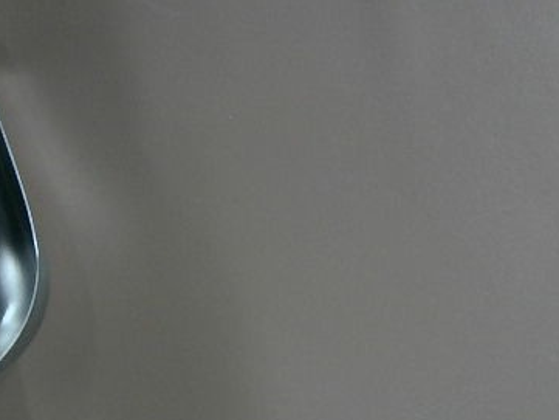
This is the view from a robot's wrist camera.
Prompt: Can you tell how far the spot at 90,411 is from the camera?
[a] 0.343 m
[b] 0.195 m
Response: a

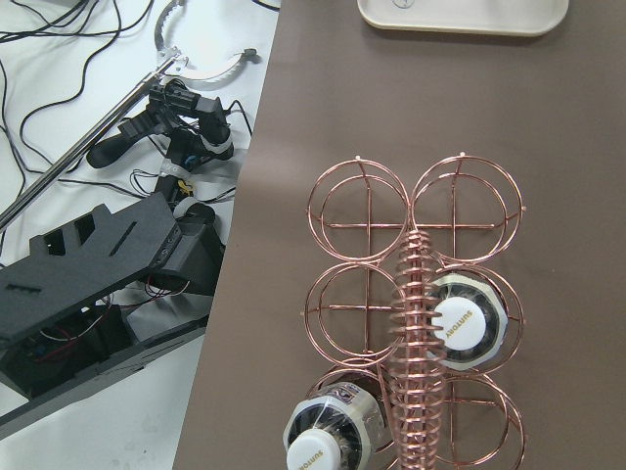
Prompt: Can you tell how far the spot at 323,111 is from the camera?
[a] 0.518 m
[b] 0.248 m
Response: a

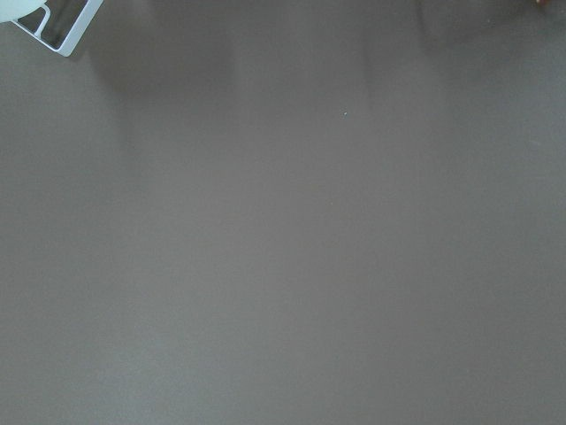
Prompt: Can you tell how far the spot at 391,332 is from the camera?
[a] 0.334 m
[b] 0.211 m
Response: a

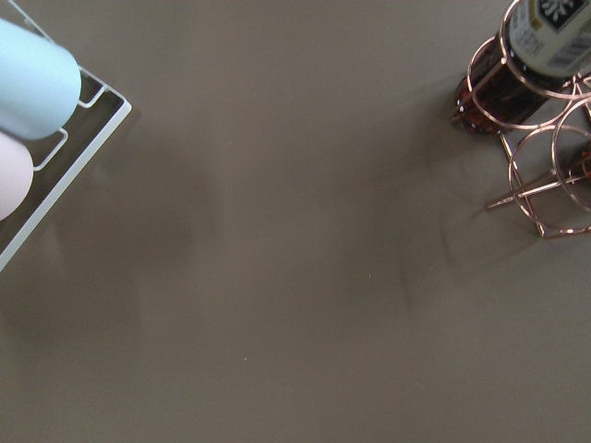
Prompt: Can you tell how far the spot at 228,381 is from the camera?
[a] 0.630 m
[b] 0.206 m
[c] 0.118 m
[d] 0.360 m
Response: d

